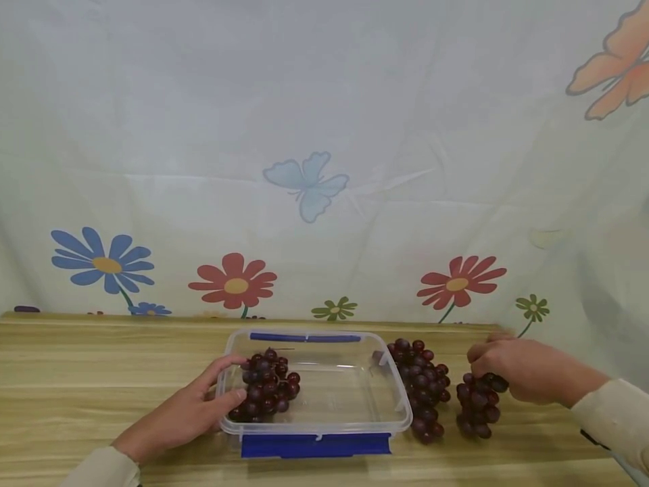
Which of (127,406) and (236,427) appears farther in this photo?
(127,406)

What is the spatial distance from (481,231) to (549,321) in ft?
0.884

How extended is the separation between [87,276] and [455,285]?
0.668 metres

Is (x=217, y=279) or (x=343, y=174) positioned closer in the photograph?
(x=343, y=174)

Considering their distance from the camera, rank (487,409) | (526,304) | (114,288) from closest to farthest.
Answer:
(487,409) → (114,288) → (526,304)

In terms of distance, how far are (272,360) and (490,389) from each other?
31.6cm

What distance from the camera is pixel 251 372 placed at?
494mm

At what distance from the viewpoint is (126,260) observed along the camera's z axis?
0.503 m

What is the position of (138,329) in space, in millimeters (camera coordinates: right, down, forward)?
(-340, 175, 583)

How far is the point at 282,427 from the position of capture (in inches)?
15.64

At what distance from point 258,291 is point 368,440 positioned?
308 millimetres

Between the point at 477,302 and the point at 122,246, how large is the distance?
0.686 metres

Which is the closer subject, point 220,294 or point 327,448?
point 327,448

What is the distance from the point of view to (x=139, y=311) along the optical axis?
60.3 cm

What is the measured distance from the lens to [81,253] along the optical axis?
0.489m

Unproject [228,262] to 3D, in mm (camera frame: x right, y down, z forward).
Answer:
(-159, 35, 539)

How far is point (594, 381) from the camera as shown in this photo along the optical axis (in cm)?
37.7

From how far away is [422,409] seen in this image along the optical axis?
51.0cm

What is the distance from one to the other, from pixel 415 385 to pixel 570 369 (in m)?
0.213

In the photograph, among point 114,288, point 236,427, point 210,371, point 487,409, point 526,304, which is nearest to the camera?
point 236,427

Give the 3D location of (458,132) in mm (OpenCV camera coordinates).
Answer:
(179, -164, 457)

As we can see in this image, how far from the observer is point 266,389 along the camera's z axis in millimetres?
460

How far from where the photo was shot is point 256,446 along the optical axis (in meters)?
0.395
